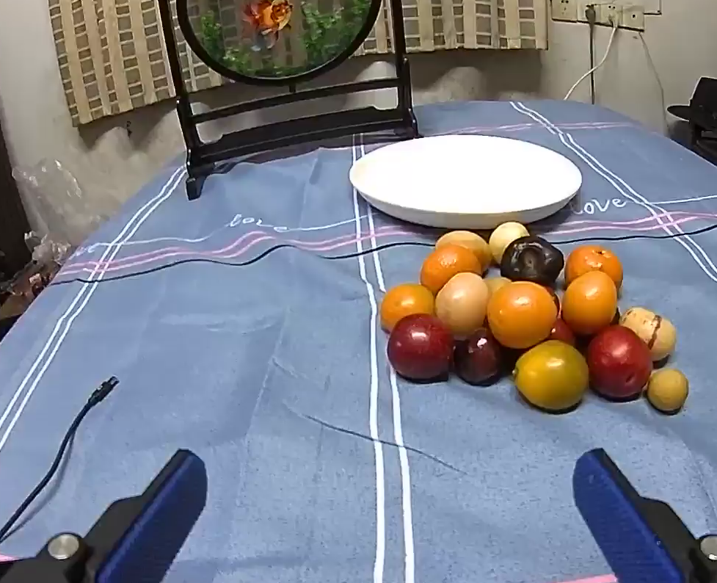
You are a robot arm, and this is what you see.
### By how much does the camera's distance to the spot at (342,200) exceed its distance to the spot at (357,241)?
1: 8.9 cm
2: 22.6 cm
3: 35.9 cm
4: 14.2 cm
1

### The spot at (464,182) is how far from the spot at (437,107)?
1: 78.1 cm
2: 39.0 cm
2

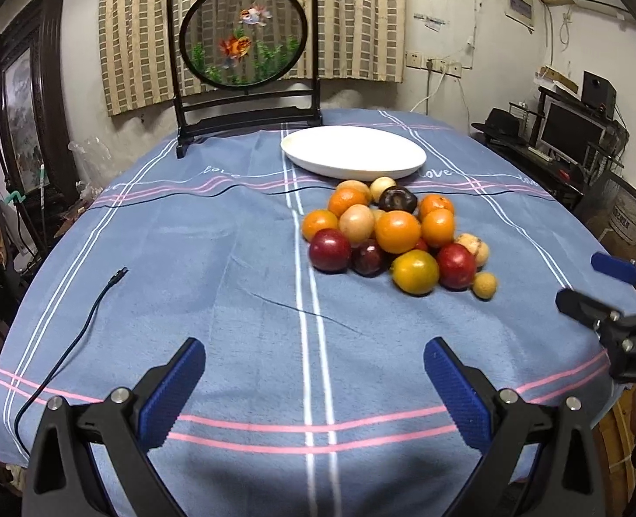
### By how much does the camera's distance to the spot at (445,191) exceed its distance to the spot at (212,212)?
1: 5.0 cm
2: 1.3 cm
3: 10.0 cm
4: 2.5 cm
1

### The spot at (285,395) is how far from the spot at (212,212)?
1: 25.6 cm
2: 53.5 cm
1

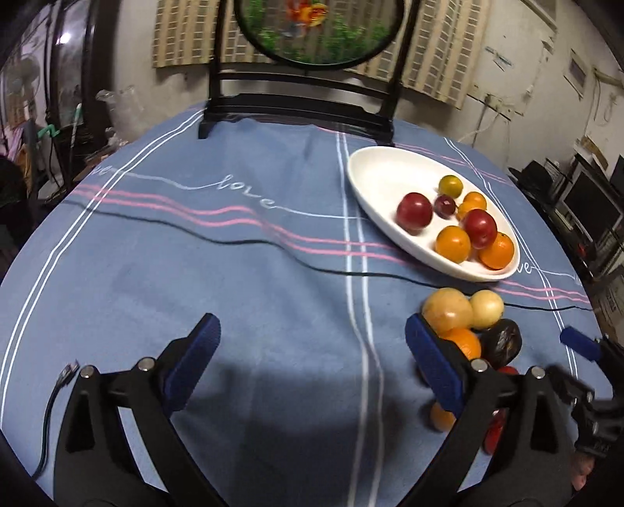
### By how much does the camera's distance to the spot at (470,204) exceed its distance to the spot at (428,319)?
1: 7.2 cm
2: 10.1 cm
2

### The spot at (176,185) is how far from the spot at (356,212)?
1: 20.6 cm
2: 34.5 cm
1

